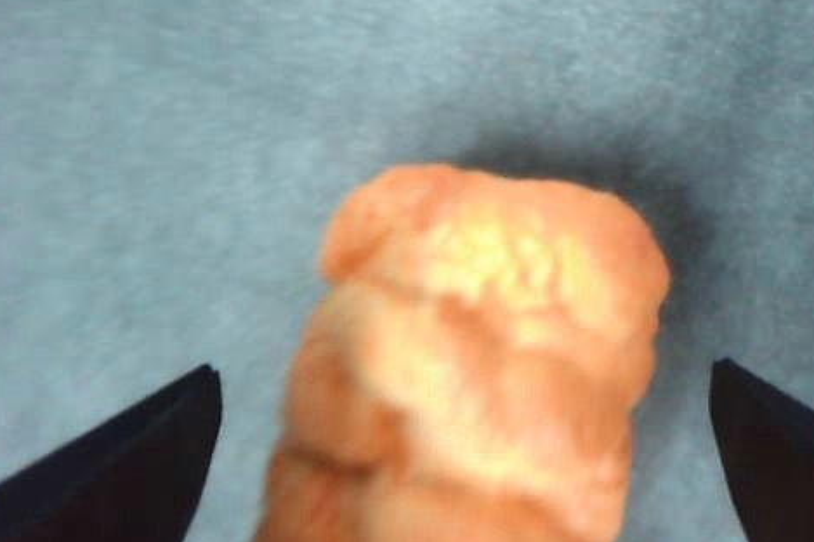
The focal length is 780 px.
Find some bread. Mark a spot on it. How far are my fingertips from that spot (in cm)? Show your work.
Where the fingertips would meet: pixel (471, 388), depth: about 12.3 cm
Bread: pixel (476, 358), depth: about 10.7 cm
Ahead = object depth - fingertip depth = 10.7 - 12.3 = -1.6 cm
Right of the fingertips: about 0.1 cm
Down from the fingertips: about -0.8 cm
Distance = sqrt(ahead^2 + right^2 + down^2) = sqrt((-1.6)^2 + 0.1^2 + (-0.8)^2) = 1.8 cm
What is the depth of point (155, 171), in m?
0.161
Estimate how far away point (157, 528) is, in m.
0.102
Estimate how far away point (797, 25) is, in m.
0.151
